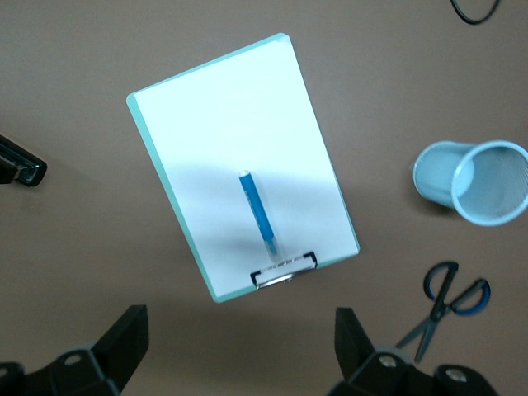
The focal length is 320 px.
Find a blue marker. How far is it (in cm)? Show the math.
Location: (246, 181)
Endpoints: (242, 171), (277, 259)
Apparent size = sqrt((277 - 242)^2 + (259 - 171)^2) = 95 px
True size: about 13.2 cm
Depth = focal length * true size / apparent size = 320 * 13.2 / 95 = 44.5 cm
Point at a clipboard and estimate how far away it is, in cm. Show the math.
Location: (235, 113)
Endpoints: (205, 63), (291, 278)
Apparent size = sqrt((291 - 205)^2 + (278 - 63)^2) = 232 px
True size: about 30.7 cm
Depth = focal length * true size / apparent size = 320 * 30.7 / 232 = 42.3 cm
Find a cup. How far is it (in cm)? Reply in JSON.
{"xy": [479, 181], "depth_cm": 40.5}
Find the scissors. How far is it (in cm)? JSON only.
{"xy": [440, 309], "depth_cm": 45.7}
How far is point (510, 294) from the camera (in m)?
0.458
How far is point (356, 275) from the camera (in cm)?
45.5
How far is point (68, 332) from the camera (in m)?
0.475
